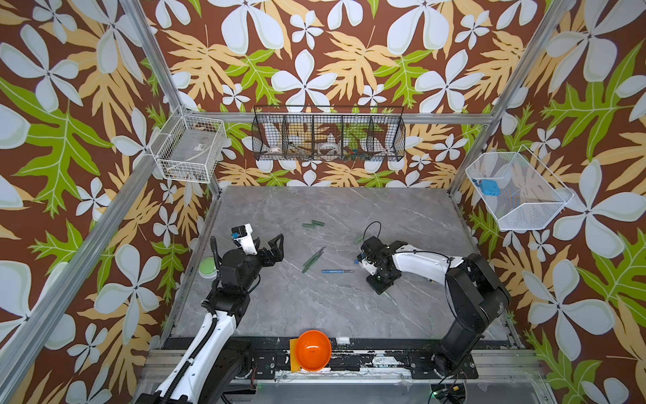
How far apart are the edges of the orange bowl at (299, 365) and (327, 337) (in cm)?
11.2
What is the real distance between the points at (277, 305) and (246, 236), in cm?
32.5
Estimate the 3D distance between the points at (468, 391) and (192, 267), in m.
1.06
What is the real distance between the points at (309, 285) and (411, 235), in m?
0.49
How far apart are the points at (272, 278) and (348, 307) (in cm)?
30.5
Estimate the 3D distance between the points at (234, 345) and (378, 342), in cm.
45.6
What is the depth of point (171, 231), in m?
0.90
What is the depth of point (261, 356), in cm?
78.4
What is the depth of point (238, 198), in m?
1.20
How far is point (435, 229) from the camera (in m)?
1.09
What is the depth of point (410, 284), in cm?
92.6
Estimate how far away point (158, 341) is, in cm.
84.0
